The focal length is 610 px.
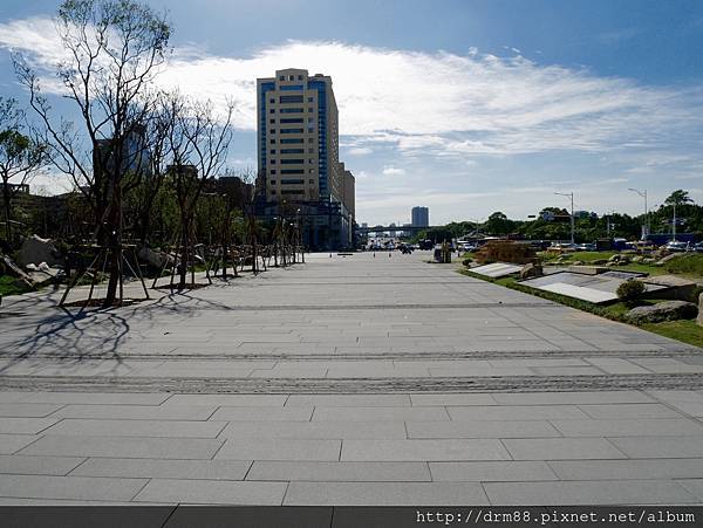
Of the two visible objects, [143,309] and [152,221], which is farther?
[152,221]

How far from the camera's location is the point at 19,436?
5230mm

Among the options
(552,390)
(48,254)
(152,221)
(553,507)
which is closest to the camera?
(553,507)

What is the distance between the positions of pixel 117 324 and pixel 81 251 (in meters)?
9.32

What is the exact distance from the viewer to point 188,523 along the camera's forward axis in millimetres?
3566

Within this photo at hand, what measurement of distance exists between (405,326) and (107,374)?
5.81m

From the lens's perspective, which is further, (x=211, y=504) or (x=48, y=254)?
(x=48, y=254)

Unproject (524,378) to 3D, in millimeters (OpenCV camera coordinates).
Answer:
(2058, 1367, 7215)

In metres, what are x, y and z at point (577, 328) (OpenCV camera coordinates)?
(4.15, 1.19, 11.16)

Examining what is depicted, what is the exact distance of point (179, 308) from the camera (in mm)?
15336

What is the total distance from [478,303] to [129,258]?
17218 millimetres

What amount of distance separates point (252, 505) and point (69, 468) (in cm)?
158

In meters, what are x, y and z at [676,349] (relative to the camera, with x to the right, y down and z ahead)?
(4.74, 1.25, 8.84)

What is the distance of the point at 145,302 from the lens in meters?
16.6

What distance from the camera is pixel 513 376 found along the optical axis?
7.34 m

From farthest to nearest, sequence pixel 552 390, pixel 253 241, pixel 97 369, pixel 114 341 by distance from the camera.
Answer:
pixel 253 241, pixel 114 341, pixel 97 369, pixel 552 390

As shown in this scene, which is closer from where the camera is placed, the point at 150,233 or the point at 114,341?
the point at 114,341

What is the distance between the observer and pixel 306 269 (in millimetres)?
36312

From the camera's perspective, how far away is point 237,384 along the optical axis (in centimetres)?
708

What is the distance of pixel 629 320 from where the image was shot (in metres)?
11.6

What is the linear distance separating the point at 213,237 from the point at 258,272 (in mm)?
14481

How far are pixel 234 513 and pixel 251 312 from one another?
10.9 metres

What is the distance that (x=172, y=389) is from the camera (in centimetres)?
686
